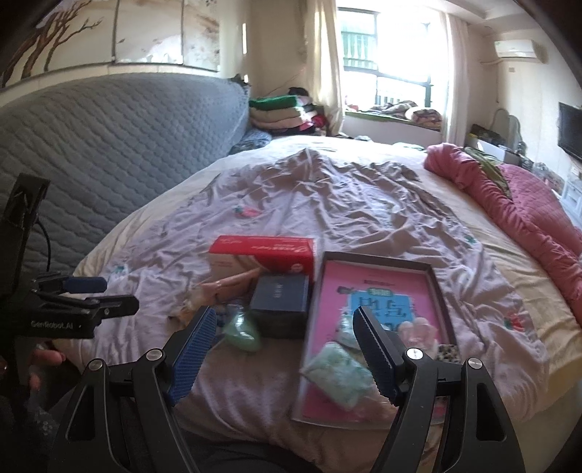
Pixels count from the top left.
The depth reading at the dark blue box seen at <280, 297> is 306 mm.
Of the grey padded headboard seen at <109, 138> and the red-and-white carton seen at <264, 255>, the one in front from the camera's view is the red-and-white carton.
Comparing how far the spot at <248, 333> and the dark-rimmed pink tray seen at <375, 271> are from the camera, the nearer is the spot at <248, 333>.
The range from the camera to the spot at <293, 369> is 270 mm.
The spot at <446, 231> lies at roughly 515 mm from the camera.
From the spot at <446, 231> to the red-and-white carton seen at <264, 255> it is 514 mm.
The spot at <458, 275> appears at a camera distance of 375 mm.
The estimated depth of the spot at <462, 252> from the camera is 448 mm.
